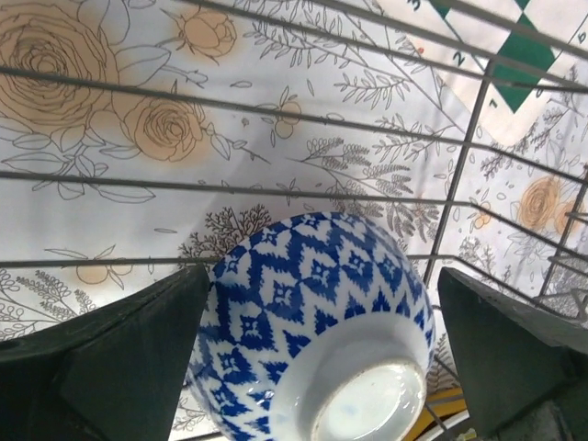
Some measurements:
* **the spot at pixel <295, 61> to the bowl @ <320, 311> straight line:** 10 cm
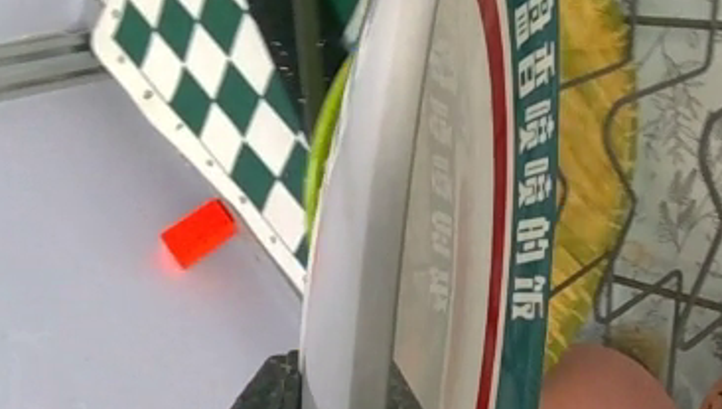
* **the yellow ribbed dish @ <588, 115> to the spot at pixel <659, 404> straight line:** 13 cm
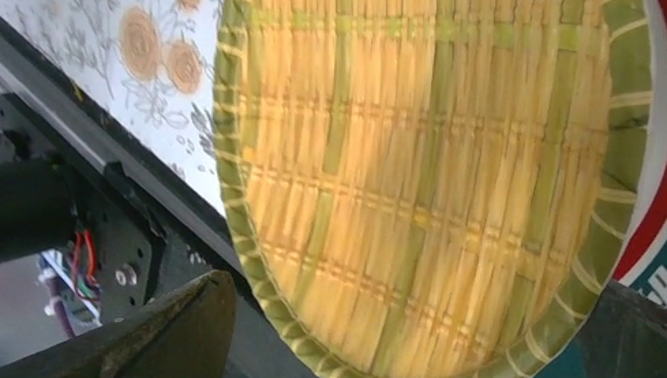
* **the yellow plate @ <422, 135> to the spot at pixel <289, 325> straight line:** 9 cm
